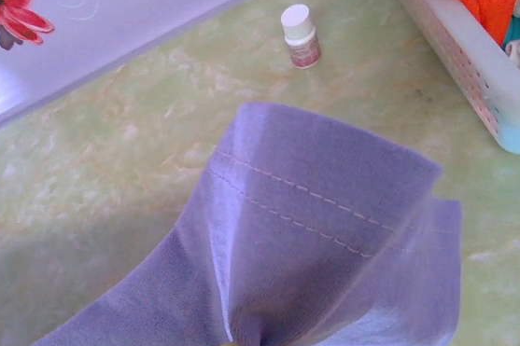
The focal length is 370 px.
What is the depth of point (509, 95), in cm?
17.4
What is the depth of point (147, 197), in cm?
36.1
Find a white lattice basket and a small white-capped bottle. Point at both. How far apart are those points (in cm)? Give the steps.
White lattice basket: at (506, 98), depth ≈ 18.5 cm
Small white-capped bottle: at (301, 32), depth ≈ 31.6 cm
Gap in the image plane ≈ 13.3 cm
Depth gap = 31.6 - 18.5 = 13.1 cm
Distance = sqrt(gap in the image plane^2 + depth gap^2) = sqrt(13.3^2 + 13.1^2) = 18.7 cm
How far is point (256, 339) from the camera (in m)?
0.087
